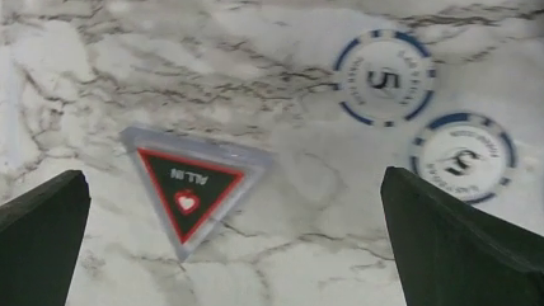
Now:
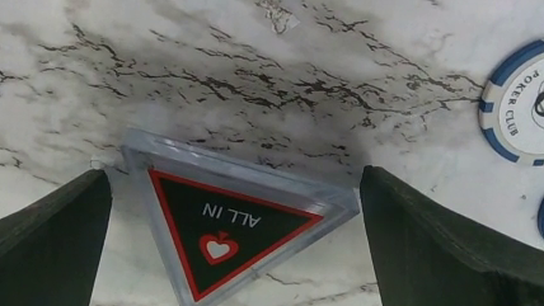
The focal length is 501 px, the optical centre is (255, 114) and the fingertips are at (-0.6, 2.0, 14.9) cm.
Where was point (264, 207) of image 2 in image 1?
[207, 168]
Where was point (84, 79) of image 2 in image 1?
[102, 99]
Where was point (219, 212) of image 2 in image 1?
[182, 175]
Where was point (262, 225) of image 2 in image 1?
[209, 182]
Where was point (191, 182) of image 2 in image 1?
[161, 154]
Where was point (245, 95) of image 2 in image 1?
[188, 98]
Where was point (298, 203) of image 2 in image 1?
[227, 164]
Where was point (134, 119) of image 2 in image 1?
[131, 121]
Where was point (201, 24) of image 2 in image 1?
[155, 58]
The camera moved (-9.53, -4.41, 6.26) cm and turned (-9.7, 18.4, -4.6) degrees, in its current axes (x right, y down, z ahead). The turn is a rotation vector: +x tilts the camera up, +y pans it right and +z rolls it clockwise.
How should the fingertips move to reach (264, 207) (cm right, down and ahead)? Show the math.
Match in image 1: (207, 168)
Lens distortion: small
Without the rotation = (207, 168) rotated by (9.7, -18.4, 4.6) degrees = (32, 72)
Shift in x = 32 - 264 = -232 px
Pixels from centre = 32 - 255 = -223 px
Depth = (focal length * move right - pixels from centre * move ahead) / shift = (501 * (-9.53) - (-223) * 6.26) / (-232) = (-4774.53 - (-1395.98)) / (-232) = -3378.55 / (-232) = 14.6 cm
Right of the camera = (x - centre x) * depth / focal length = (264 - 255) * 14.6 / 501 = 0.3 cm
Down from the camera = (y - centre y) * depth / focal length = (207 - 114) * 14.6 / 501 = 2.7 cm
From the fingertips = (right, down, depth) - fingertips = (0.3, 2.7, 14.6) - (-0.6, 2.0, 14.9) = (0.9, 0.7, -0.3) cm
Would closing now pinch that exact spot? yes
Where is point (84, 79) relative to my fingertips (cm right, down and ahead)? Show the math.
Match in image 1: (102, 99)
Lens distortion: small
Without the rotation = (102, 99) rotated by (9.7, -18.4, 4.6) degrees = (-102, -20)
Shift in x = -102 - 84 = -186 px
Pixels from centre = -102 - 255 = -357 px
Depth = (focal length * move right - pixels from centre * move ahead) / shift = (501 * (-9.53) - (-357) * 6.26) / (-186) = (-4774.53 - (-2234.82)) / (-186) = -2539.71 / (-186) = 13.7 cm
Right of the camera = (x - centre x) * depth / focal length = (84 - 255) * 13.7 / 501 = -4.7 cm
Down from the camera = (y - centre y) * depth / focal length = (79 - 114) * 13.7 / 501 = -1.0 cm
From the fingertips = (right, down, depth) - fingertips = (-4.7, -1.0, 13.7) - (-0.6, 2.0, 14.9) = (-4.1, -3.0, -1.2) cm
Would closing now pinch that exact spot? no
